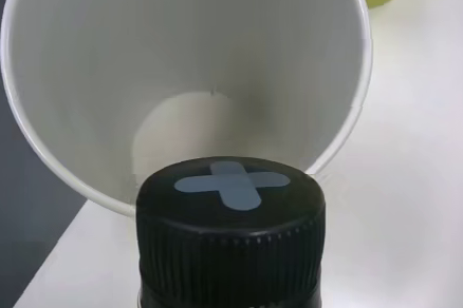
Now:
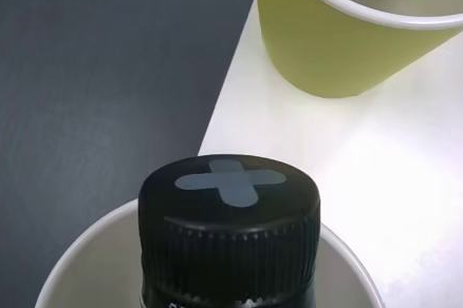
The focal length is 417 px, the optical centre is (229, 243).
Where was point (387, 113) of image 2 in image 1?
[386, 32]
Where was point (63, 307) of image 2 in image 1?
out of view
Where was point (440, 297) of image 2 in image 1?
[410, 208]
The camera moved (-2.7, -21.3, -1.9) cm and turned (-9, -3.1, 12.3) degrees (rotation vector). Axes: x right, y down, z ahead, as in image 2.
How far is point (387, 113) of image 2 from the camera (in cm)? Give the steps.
Same point in image 1: (386, 32)
Lens distortion: small
Without the rotation = (386, 32) rotated by (9, 3.1, -12.3) degrees = (368, -100)
Disparity in y = -100 - 113 = -213 px
Pixels from centre = -100 - 243 = -343 px
Depth = (focal length × move down - pixels from centre × move ahead) / disparity = (417 × (-21.3) - (-343) × (-1.9)) / (-213) = (-8882.1 - 651.7) / (-213) = -9533.8 / (-213) = 44.8 cm
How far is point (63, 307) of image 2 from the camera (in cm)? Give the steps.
Same point in image 1: out of view, so can't triangulate
Depth by eye ≈ 25.2 cm
